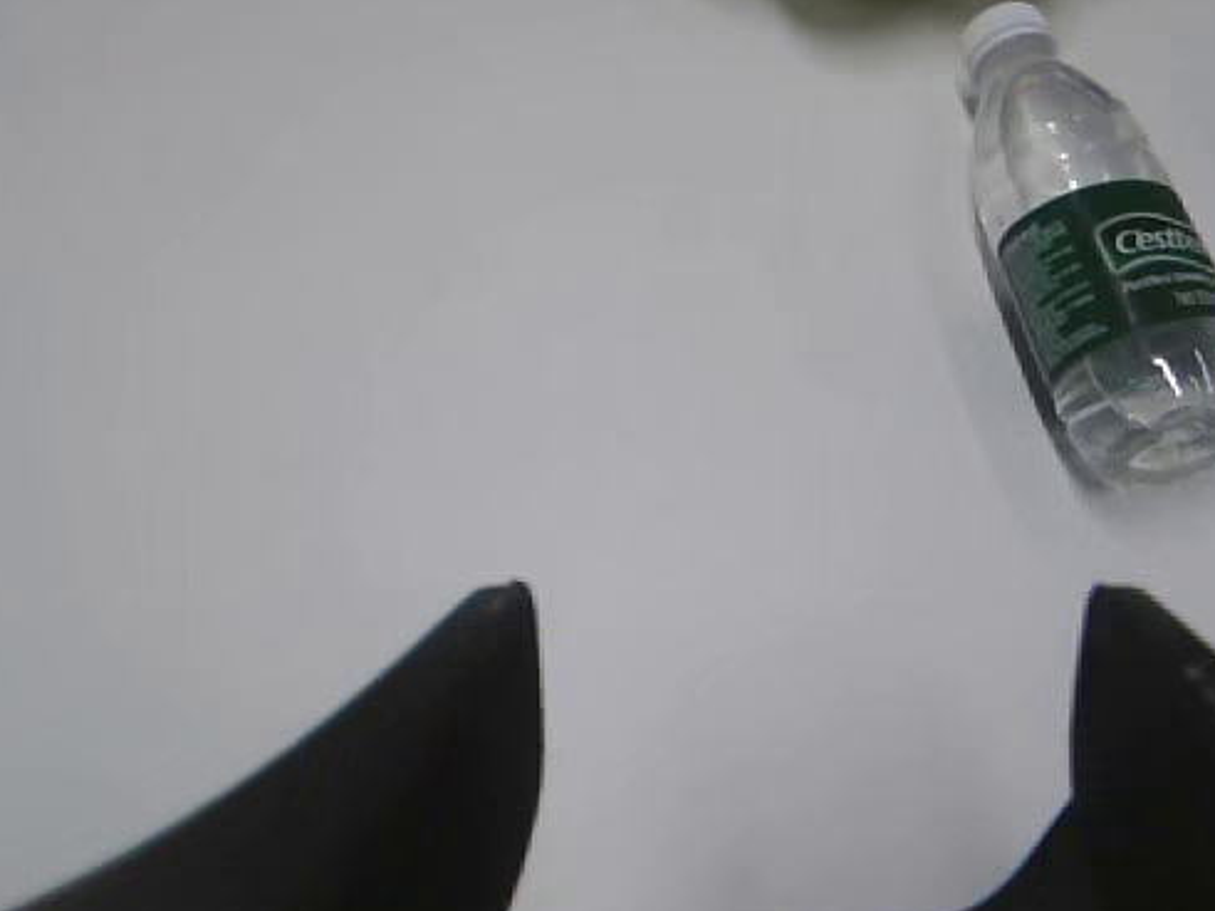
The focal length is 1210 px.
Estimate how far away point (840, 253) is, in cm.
42.0
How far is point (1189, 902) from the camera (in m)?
0.090
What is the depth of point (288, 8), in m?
0.481
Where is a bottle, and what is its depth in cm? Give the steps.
Location: (1139, 342)
Endpoints: (997, 281), (1180, 199)
Span in the image = sqrt((1180 - 997)^2 + (281 - 199)^2) = 201 px
Actual span ≈ 6.0 cm
Depth = focal length * actual span / span in the image = 1210 * 6.0 / 201 = 36.1 cm
